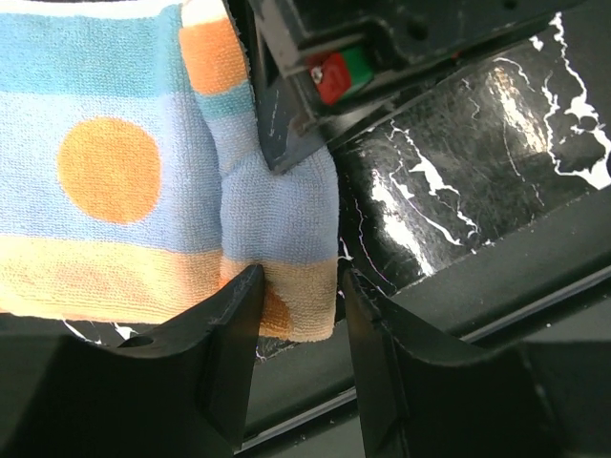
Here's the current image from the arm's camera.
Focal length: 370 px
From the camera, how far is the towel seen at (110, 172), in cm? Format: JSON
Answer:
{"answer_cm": 15.0}
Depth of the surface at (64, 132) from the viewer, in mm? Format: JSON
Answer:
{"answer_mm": 151}
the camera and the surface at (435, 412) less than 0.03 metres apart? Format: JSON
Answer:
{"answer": false}
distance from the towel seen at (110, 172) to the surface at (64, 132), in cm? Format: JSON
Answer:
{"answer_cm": 2.5}
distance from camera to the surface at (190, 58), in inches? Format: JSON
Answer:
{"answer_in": 5.2}
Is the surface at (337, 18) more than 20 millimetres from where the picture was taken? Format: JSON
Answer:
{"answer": true}
